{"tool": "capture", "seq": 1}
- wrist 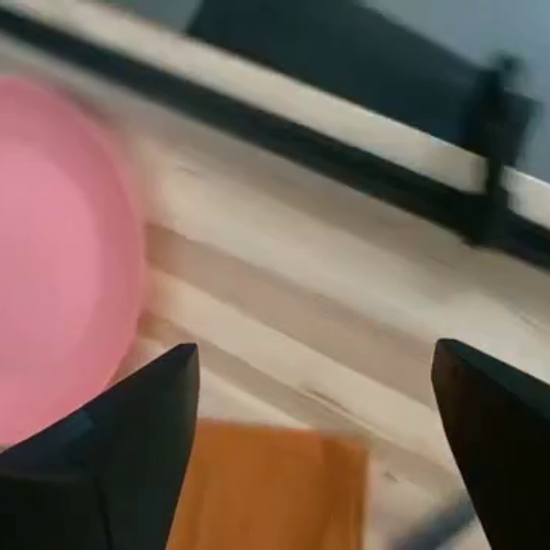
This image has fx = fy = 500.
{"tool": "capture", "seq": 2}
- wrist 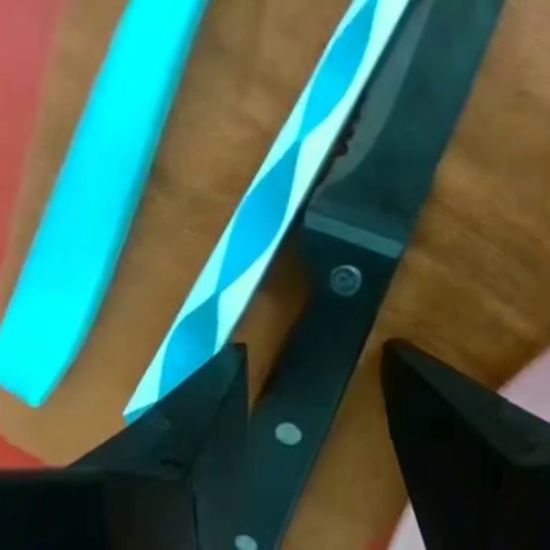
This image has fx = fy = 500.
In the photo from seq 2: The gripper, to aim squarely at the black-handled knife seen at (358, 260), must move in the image up.
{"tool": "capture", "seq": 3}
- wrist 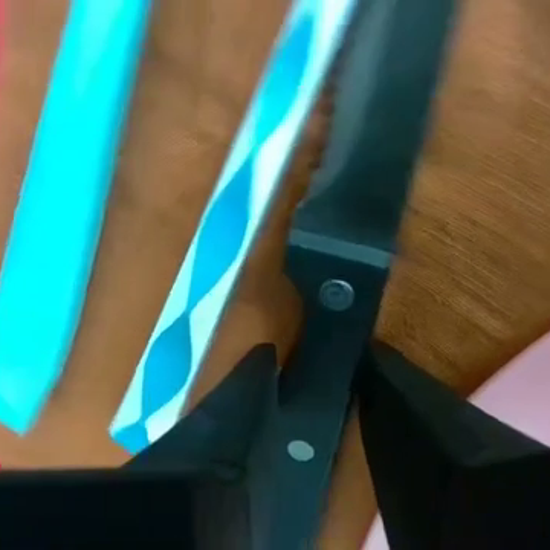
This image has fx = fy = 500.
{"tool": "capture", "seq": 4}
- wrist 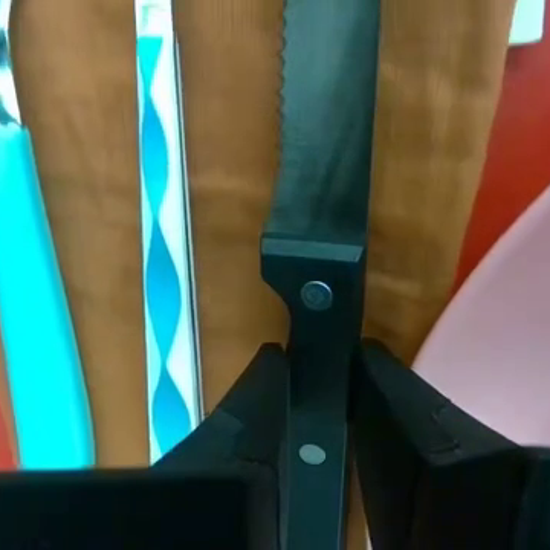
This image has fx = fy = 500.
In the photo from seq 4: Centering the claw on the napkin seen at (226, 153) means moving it 0.019m to the left and 0.044m up.
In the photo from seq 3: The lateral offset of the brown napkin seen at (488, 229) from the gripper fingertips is 0.026m to the right.
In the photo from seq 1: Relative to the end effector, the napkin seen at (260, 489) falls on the left.
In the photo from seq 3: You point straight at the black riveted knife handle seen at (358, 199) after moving 0.005m to the right and 0.038m up.
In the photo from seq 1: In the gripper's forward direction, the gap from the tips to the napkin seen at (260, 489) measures 0.137m.
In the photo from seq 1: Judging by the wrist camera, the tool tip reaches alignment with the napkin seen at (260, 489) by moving down.
